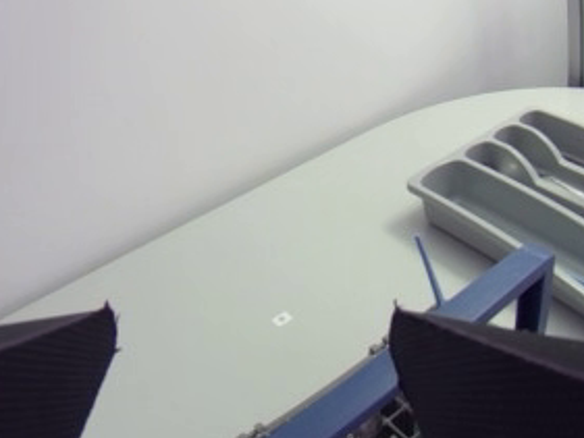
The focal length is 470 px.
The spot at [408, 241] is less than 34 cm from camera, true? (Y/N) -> N
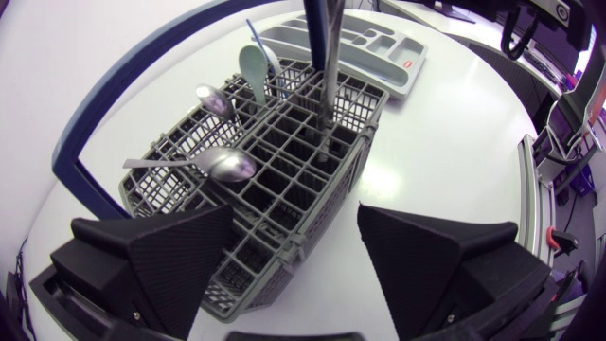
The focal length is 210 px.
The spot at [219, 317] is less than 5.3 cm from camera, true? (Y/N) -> N
